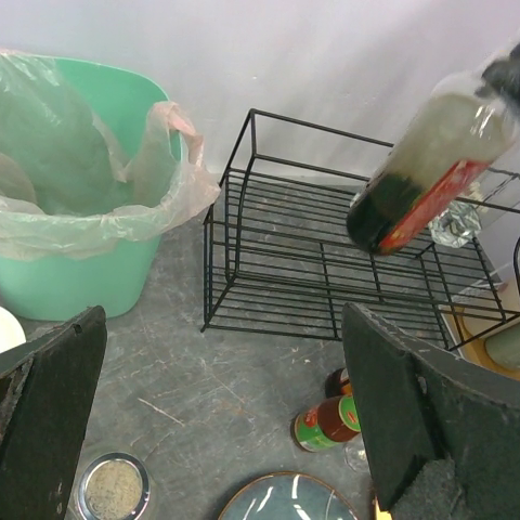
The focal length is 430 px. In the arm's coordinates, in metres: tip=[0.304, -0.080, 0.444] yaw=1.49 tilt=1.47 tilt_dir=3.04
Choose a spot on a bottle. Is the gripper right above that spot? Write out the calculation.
Bottle: pixel (328, 425)
Spot straight below the gripper: (136, 466)
Offset right in the picture ≈ 0.218 m
Offset up in the picture ≈ 0.055 m
Picture right, in the arm's axes = (cos(yaw), sin(yaw)) = (cos(1.49), sin(1.49)) = (0.081, 0.997)
Picture up, in the arm's axes = (-sin(yaw), cos(yaw)) = (-0.997, 0.081)
Move = offset right × picture right + offset up × picture up = 0.218 × (0.081, 0.997) + 0.055 × (-0.997, 0.081) = (-0.037, 0.222) m
Target = tip + move = (0.304, -0.080) + (-0.037, 0.222) = (0.267, 0.142) m
Length of the move = √((-0.037)² + 0.222²) = 0.225 m
Lined up (within 0.02 m)? 0.225 ≥ 0.02, so no
